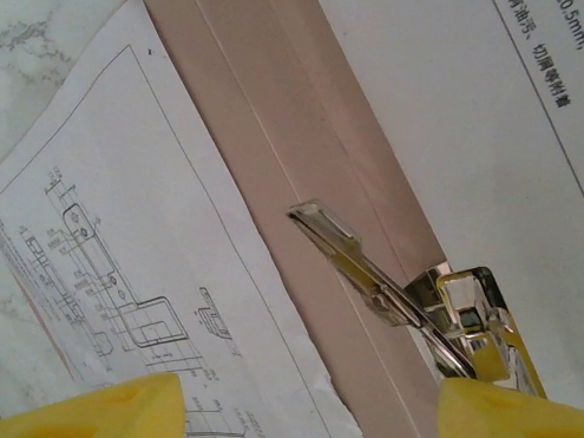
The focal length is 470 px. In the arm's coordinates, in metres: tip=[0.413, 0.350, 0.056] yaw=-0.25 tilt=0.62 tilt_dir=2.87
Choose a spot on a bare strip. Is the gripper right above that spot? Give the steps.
Bare strip: at (288, 157)
Where the gripper would land: (400, 307)
Offset right in the image ≈ -0.035 m
Offset up in the image ≈ 0.035 m
Image right, in the arm's axes = (cos(yaw), sin(yaw)) = (cos(-0.25), sin(-0.25)) = (0.969, -0.247)
Image up, in the arm's axes = (-sin(yaw), cos(yaw)) = (0.247, 0.969)
Move = offset right × image right + offset up × image up = -0.035 × (0.969, -0.247) + 0.035 × (0.247, 0.969) = (-0.025, 0.043) m
Goal = tip + move = (0.413, 0.350) + (-0.025, 0.043) = (0.388, 0.393) m
Distance to move = √((-0.025)² + 0.043²) = 0.050 m
Lined up (within 0.02 m)? 0.050 ≥ 0.02, so no
